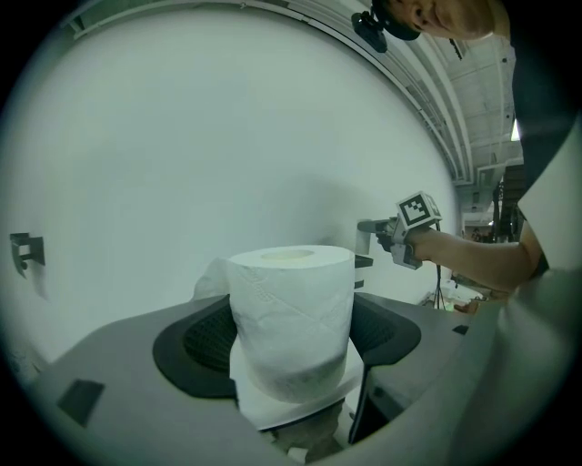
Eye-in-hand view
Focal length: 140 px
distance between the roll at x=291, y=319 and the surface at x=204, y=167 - 35.6 cm
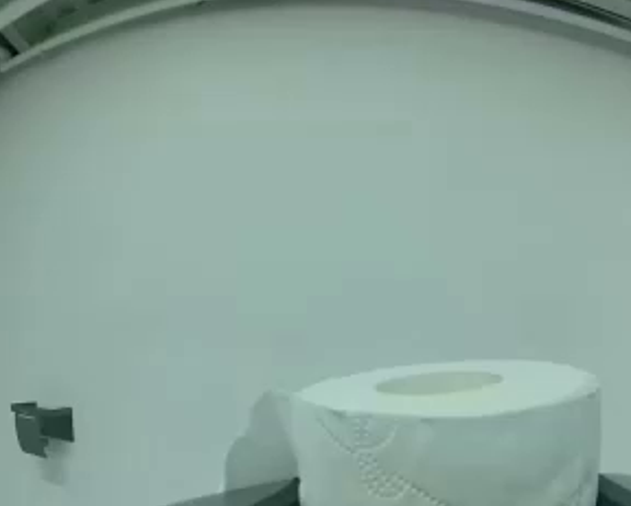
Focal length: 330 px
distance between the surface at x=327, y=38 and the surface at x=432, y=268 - 92.4 cm
